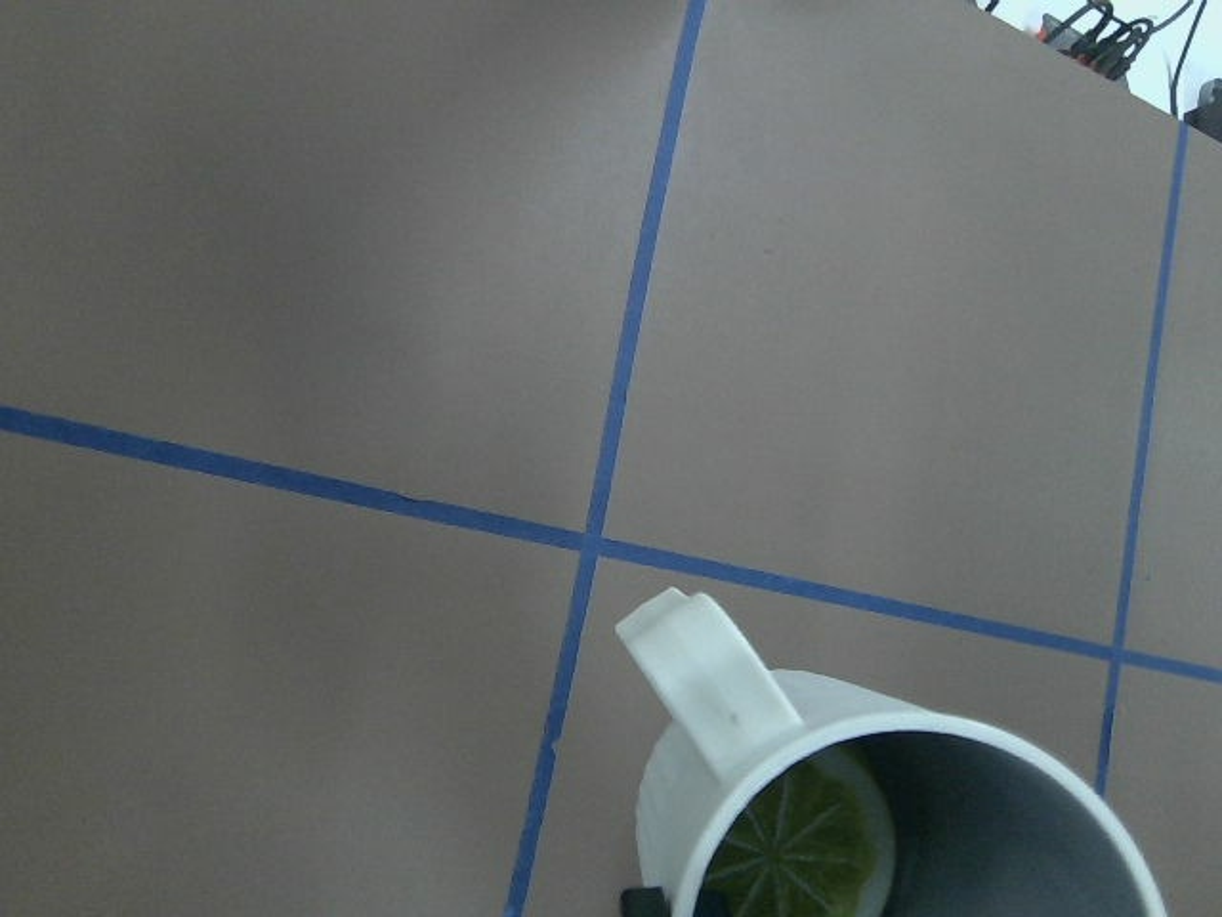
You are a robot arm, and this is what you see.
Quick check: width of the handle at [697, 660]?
The handle at [697, 660]: about 2.2 cm.
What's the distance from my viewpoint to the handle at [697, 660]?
Maybe 19.1 cm.
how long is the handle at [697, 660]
Around 3.9 cm, longest side.
